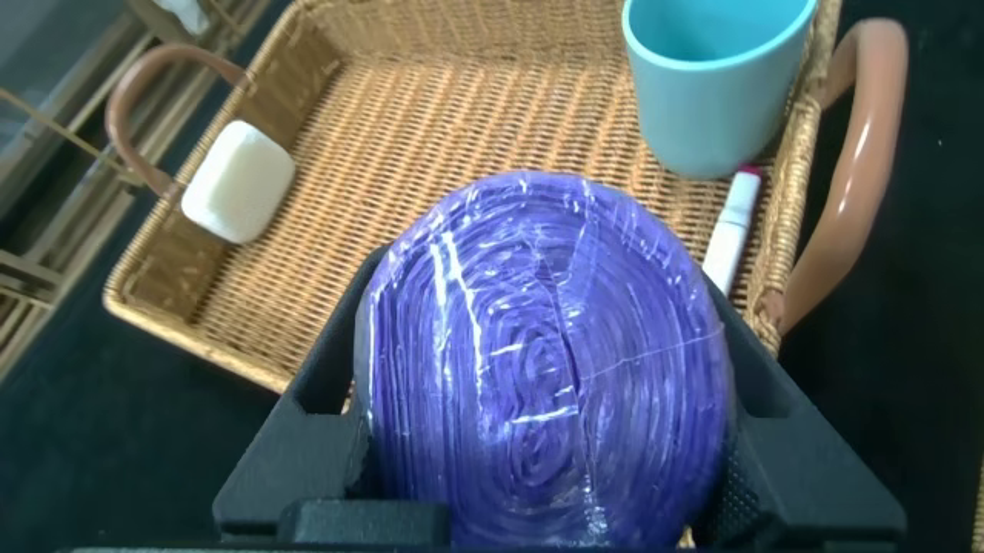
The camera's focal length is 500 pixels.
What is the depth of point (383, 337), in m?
0.091
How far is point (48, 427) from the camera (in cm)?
40.4
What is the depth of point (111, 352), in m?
0.417
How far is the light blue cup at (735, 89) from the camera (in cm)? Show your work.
True span: about 6.7 cm
Edge pixels: (635, 89), (791, 89)
Span in the image = 791 - 635 = 156 px
Depth = focal length * true span / span in the image = 500 * 6.7 / 156 = 21.5 cm
